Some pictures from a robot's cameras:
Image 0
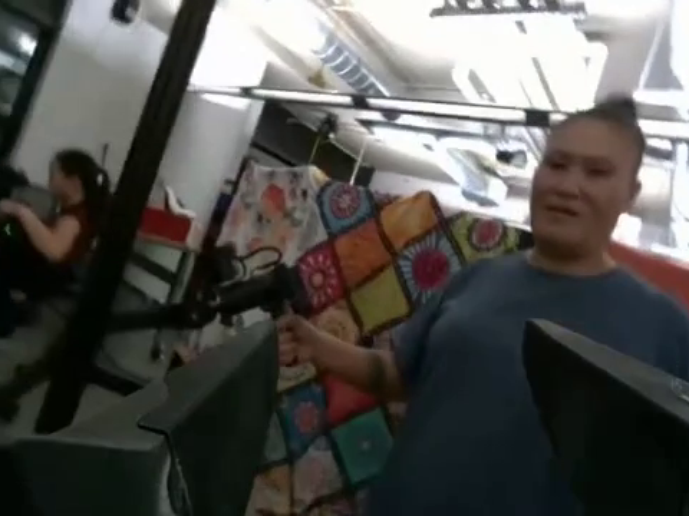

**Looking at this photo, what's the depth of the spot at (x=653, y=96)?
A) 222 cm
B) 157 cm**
A) 222 cm

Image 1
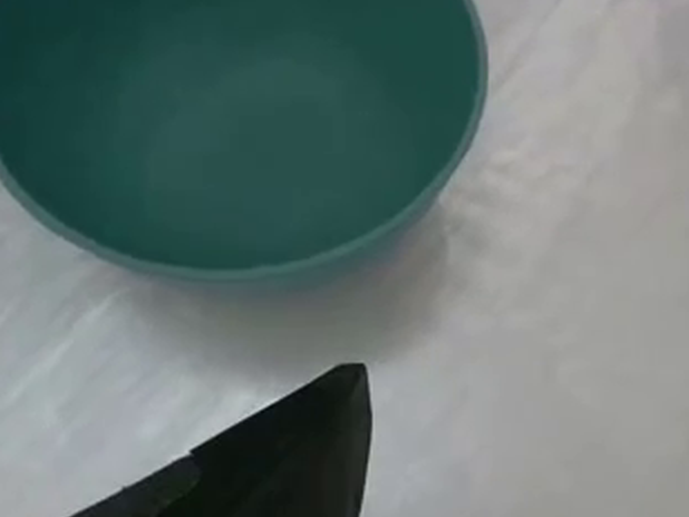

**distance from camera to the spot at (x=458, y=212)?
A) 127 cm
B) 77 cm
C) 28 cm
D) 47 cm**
C) 28 cm

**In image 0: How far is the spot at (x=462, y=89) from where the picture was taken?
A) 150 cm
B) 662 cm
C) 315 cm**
C) 315 cm

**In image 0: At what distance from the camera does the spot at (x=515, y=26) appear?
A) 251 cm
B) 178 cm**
A) 251 cm

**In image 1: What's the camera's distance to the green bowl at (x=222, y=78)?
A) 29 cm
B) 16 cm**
A) 29 cm

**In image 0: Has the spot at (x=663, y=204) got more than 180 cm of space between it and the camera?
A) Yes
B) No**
A) Yes

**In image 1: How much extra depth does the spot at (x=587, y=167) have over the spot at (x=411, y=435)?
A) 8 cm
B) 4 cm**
B) 4 cm

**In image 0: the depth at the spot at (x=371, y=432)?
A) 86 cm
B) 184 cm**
A) 86 cm

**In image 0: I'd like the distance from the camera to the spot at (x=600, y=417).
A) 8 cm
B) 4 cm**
A) 8 cm

